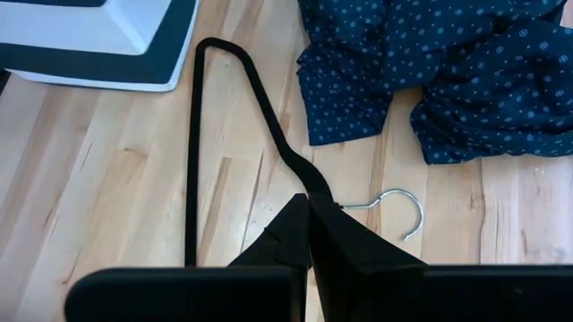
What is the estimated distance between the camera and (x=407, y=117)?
32.0 centimetres

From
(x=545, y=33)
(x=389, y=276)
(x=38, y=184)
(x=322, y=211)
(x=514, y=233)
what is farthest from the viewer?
(x=38, y=184)

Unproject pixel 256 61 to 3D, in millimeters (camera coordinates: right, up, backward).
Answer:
(-36, 122, -358)

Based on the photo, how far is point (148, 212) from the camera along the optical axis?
0.324m

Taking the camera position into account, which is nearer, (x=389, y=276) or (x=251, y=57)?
(x=389, y=276)

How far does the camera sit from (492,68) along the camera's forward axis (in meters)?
0.227

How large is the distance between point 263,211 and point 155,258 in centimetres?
12.6

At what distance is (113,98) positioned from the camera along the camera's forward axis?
365mm

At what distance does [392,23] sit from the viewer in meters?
0.275

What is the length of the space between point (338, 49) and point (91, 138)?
31.1 centimetres

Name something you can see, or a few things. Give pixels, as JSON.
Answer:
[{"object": "black hanger", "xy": [193, 134]}]

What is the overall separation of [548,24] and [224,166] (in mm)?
300

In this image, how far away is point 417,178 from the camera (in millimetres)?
303

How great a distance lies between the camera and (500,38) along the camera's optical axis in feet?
0.718

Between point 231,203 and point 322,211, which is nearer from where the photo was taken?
point 322,211

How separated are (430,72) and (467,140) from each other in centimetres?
7.4

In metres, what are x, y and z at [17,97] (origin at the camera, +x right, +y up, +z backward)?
(-0.351, 0.083, -0.379)

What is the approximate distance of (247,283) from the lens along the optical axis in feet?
0.112
